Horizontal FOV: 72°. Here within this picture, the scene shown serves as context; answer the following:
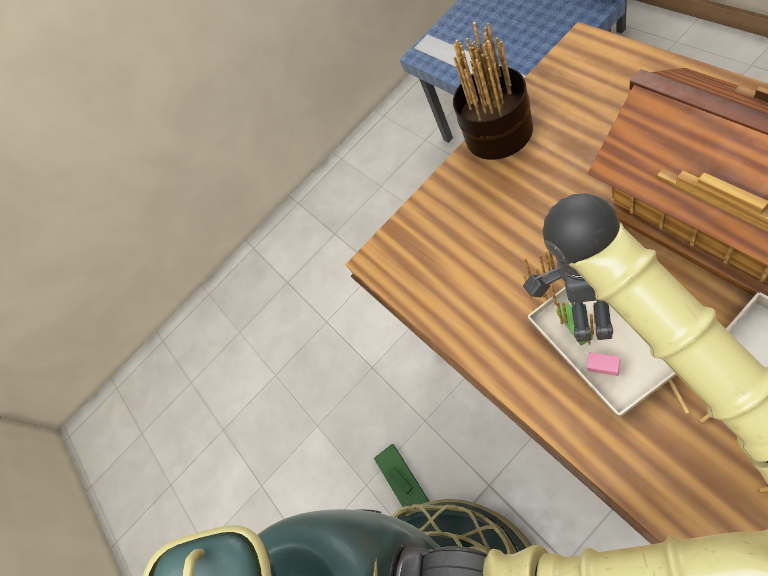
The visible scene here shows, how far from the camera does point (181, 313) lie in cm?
267.3

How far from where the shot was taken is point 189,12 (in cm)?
195.3

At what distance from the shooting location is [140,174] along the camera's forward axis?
7.132ft

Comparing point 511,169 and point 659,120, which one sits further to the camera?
point 511,169

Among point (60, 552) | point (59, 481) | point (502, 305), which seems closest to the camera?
point (502, 305)

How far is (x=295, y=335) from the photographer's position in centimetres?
236.5

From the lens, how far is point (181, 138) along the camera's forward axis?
2202 millimetres

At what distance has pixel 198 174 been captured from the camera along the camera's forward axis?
234.4cm

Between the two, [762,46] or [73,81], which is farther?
[762,46]

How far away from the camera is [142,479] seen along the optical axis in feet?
7.645

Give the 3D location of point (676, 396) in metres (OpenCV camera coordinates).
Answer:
(0.581, 0.216, 1.055)

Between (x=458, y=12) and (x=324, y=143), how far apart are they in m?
0.915

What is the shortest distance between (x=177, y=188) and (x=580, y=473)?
1.965 meters

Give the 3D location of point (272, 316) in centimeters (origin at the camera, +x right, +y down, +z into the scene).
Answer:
(-51.6, 13.2, 245.7)

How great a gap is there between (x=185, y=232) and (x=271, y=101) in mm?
719

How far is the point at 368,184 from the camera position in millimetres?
2591

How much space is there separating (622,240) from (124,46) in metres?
1.914

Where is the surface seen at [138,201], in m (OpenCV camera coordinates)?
(-1.033, -0.364, 2.233)

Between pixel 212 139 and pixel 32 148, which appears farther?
pixel 212 139

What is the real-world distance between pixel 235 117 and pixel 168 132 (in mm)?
297

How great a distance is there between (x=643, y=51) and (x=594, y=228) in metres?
1.116

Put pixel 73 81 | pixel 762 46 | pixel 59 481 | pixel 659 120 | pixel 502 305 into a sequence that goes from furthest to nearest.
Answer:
pixel 59 481, pixel 762 46, pixel 73 81, pixel 502 305, pixel 659 120

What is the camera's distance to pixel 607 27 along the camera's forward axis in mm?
1874
